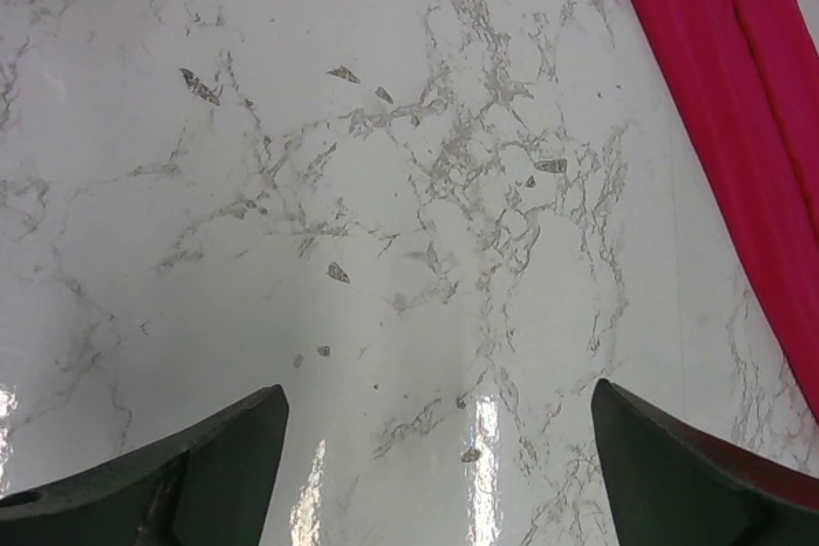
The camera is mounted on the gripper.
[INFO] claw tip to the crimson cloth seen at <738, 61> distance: 40.7 cm
